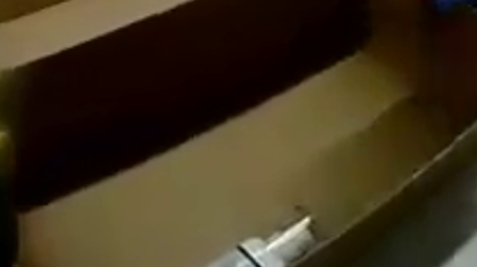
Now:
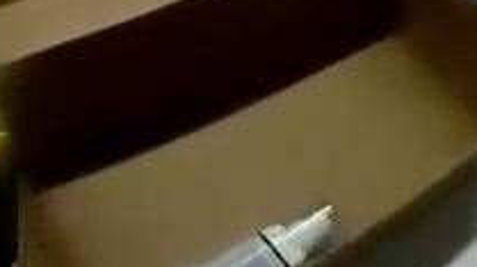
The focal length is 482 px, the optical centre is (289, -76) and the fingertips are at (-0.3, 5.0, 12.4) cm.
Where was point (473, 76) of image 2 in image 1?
[444, 82]
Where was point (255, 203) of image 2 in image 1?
[233, 216]
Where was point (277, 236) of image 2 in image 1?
[257, 249]
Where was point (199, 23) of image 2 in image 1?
[169, 39]
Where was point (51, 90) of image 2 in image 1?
[27, 111]
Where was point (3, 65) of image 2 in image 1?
out of view
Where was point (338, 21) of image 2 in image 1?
[308, 35]
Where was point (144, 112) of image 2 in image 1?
[119, 132]
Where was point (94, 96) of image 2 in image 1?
[69, 116]
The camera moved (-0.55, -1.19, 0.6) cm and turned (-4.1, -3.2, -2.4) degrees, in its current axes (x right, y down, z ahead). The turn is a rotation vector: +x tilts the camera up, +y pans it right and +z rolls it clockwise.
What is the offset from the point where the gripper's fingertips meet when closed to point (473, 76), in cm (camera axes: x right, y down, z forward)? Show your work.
Match in image 1: (444, 82)
Lens distortion: large, but it has little effect on this depth
With the camera's turn undone = (444, 82) rotated by (4.1, 3.2, 2.4) degrees = (465, 54)
Parallax in y = 54 - 76 = -22 px
Pixels from centre = 54 - (-76) = 130 px
Depth = (focal length · move down - pixels from centre · move ahead) / parallax = (482 · (-1.19) - 130 · 0.6) / (-22) = (-573.58 - 78) / (-22) = -651.58 / (-22) = 29.6 cm
Right of the camera ≈ 12.3 cm
Down from the camera ≈ 10.2 cm
Offset = (right, down, depth) - fingertips = (12.3, 10.2, 29.6) - (-0.3, 5.0, 12.4) = (12.6, 5.2, 17.2) cm
Would the fingertips close on that exact spot? no
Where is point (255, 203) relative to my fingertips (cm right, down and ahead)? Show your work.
Match in image 1: (233, 216)
Lens distortion: too large to triangulate
Depth ≈ 24.4 cm
Right of the camera ≈ -2.0 cm
Down from the camera ≈ 16.1 cm
Offset = (right, down, depth) - fingertips = (-2.0, 16.1, 24.4) - (-0.3, 5.0, 12.4) = (-1.7, 11.1, 12.0) cm
Would the fingertips close on that exact spot? no
